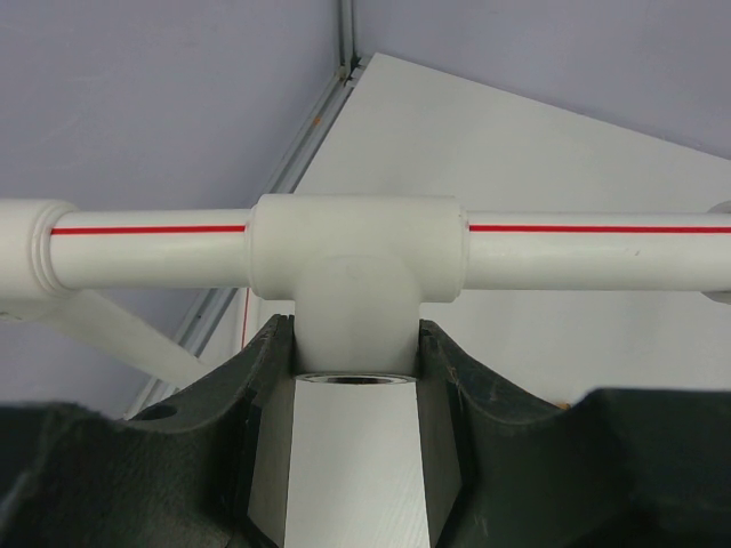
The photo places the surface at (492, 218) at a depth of one hundred twenty-one millimetres.
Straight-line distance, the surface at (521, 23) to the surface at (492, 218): five hundred seventy-six millimetres.
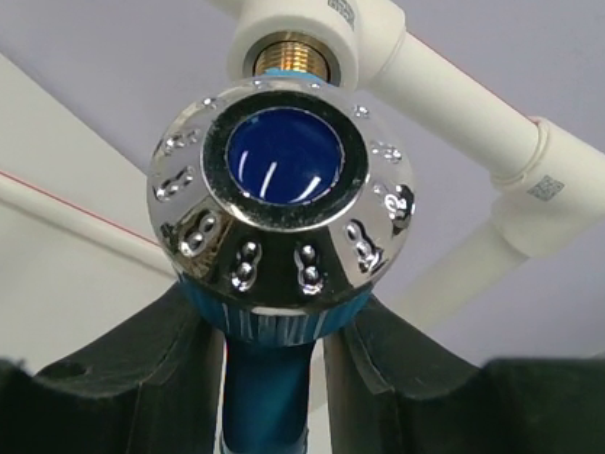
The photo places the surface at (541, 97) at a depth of four hundred seventy millimetres.
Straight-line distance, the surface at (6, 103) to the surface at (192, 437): five hundred ninety-nine millimetres.
